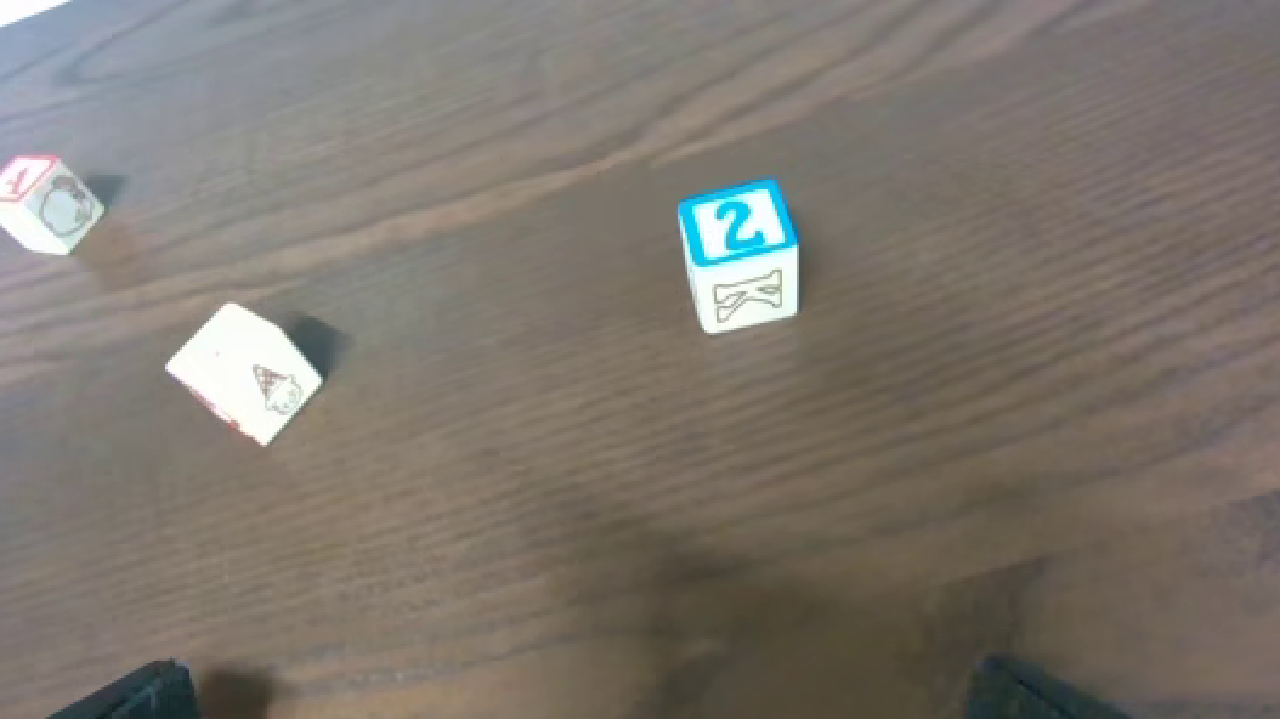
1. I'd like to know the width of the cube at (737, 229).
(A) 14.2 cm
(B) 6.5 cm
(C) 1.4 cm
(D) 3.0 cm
(D)
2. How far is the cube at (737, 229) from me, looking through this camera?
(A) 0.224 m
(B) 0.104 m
(A)
